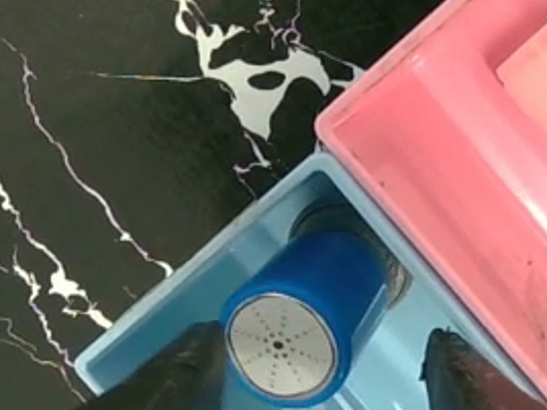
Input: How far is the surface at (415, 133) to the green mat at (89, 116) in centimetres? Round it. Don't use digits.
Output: Green mat not found
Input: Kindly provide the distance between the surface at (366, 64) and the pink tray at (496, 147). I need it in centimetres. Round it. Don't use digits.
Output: Four centimetres
